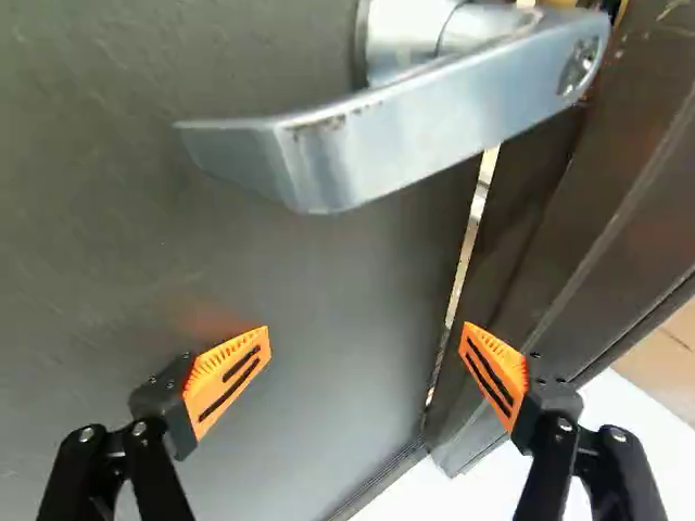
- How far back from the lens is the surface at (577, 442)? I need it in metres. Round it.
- Roughly 0.10 m.
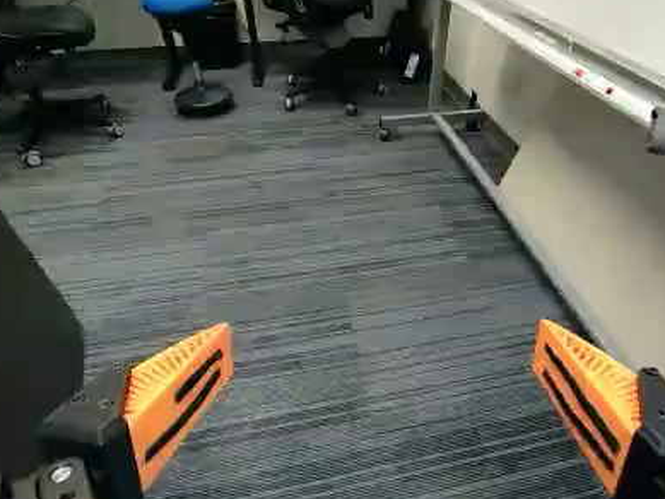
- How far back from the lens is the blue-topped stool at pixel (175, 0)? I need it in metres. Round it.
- Roughly 1.94 m.
